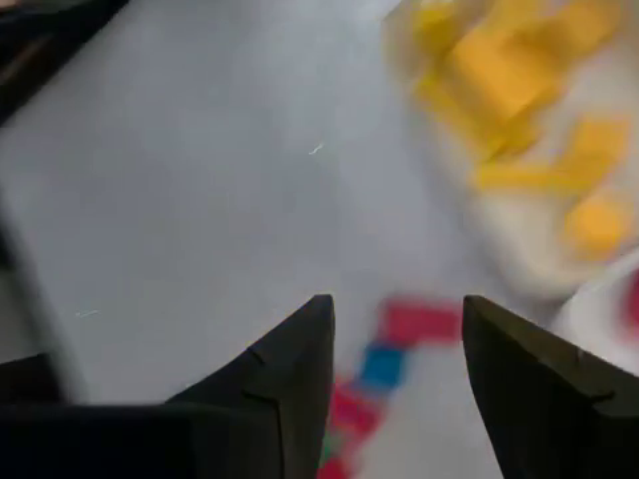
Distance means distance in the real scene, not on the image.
pixel 515,333 to pixel 380,153 straight line: 10.9 inches
camera range to pixel 278,184: 14.8 inches
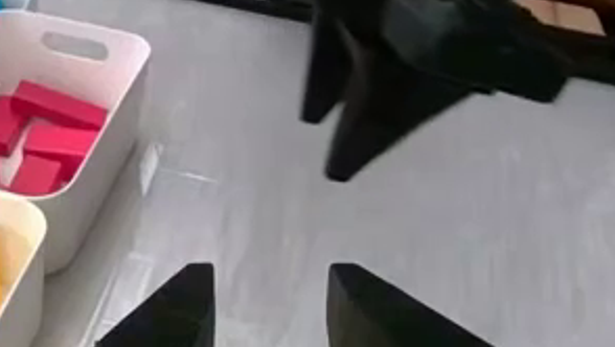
pixel 319,299 to pixel 377,214 straight line: 4.1 inches
camera range to pixel 377,214: 21.4 inches
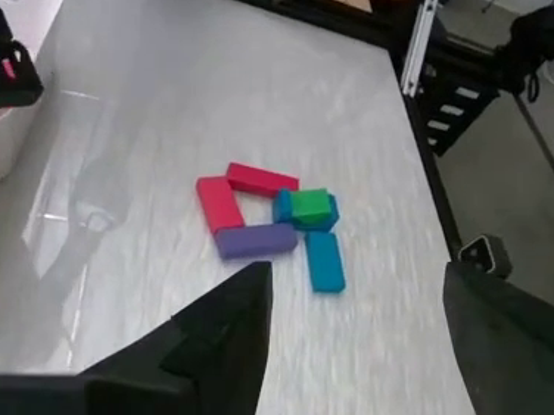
pixel 512,112 to pixel 548,349 straight line: 108.6 inches
camera range to pixel 548,349: 2.5 inches
